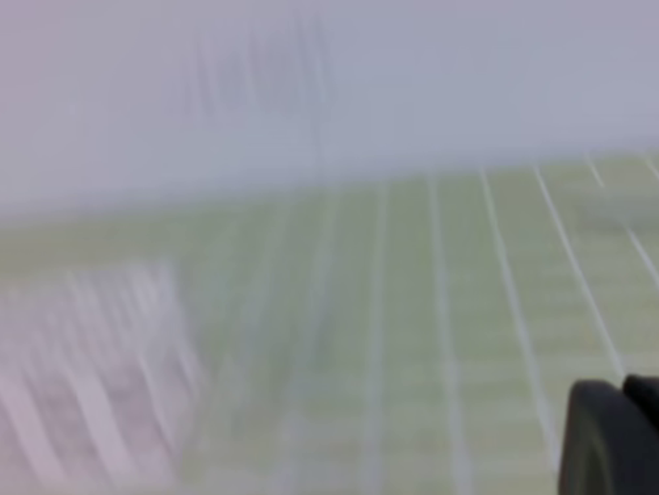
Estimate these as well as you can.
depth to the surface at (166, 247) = 0.72 m
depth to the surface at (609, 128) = 0.77 m
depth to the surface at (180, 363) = 0.48 m
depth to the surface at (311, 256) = 0.65 m
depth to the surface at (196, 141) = 0.81 m
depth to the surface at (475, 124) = 0.78 m
